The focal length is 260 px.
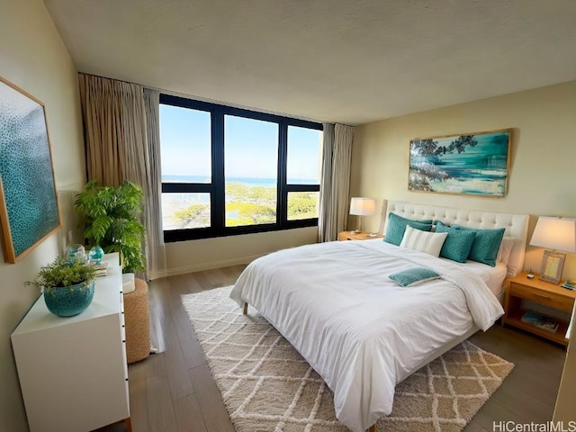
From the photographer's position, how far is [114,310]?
4.43 feet

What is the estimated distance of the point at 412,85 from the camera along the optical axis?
108 inches

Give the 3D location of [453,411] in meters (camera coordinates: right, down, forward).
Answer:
(1.05, 1.24, 1.64)

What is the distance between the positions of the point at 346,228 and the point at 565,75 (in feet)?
11.7

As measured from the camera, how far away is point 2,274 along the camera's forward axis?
1.04 m

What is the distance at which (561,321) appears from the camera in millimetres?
2506

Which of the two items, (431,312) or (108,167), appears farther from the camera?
(108,167)

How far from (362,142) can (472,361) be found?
3749mm

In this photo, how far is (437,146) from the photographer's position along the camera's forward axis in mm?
3584

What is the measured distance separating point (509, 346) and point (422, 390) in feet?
3.80

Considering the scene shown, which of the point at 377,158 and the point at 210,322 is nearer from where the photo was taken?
the point at 210,322

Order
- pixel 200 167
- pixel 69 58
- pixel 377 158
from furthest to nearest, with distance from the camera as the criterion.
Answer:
1. pixel 377 158
2. pixel 200 167
3. pixel 69 58

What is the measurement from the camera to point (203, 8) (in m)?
1.62

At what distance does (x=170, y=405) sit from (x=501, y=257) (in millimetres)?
3443

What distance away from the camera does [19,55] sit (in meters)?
1.30

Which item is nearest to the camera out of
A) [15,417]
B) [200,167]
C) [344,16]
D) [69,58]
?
[15,417]

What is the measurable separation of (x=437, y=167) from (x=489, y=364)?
2.46 m

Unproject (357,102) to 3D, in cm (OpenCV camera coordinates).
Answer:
(92, -150, 341)

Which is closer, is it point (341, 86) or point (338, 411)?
point (338, 411)

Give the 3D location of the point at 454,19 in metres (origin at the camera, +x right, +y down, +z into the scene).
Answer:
(1.05, -1.24, 1.63)

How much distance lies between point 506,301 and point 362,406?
7.18 ft

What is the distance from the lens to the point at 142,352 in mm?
2057

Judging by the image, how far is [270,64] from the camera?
2.37 meters
